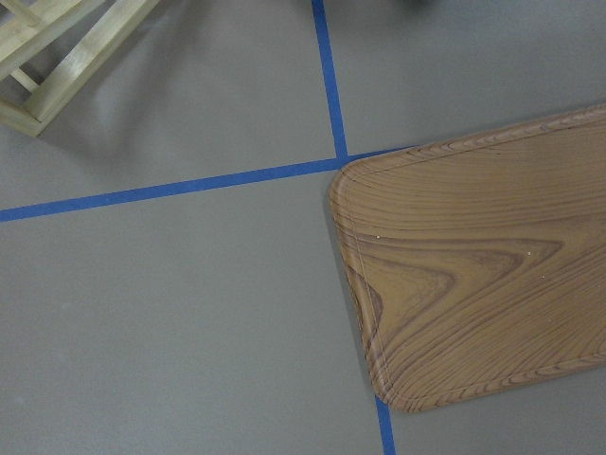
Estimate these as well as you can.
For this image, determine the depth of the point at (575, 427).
37.6 cm
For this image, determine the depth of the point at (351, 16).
38.4 cm
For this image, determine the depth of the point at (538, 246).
37.1 cm
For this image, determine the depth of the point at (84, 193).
37.4 cm
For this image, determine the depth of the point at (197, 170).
37.7 cm
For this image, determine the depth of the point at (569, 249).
37.1 cm
